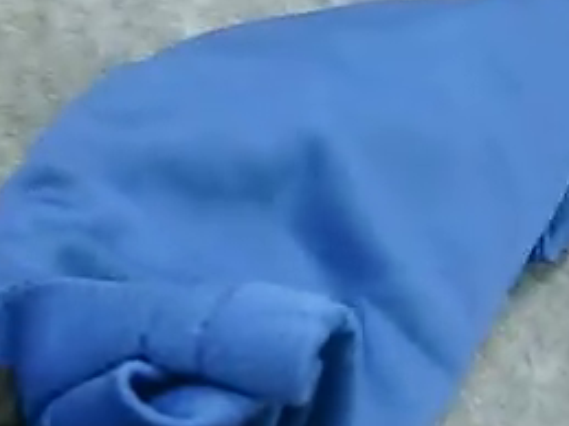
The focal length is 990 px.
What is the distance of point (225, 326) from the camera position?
0.112 metres

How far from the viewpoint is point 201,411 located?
0.359 ft

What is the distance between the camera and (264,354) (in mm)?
111

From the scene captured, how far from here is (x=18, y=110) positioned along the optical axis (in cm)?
25.4

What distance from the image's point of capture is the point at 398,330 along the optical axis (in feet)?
0.758

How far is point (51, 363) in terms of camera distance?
12.3 cm

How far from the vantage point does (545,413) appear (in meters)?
0.276
